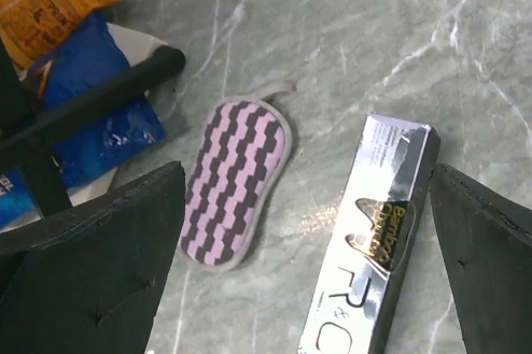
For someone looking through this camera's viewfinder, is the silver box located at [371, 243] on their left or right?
right
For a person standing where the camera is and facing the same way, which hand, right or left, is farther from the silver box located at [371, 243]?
left
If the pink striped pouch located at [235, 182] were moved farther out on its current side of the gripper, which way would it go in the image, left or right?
left
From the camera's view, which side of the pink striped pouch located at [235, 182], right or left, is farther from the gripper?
left
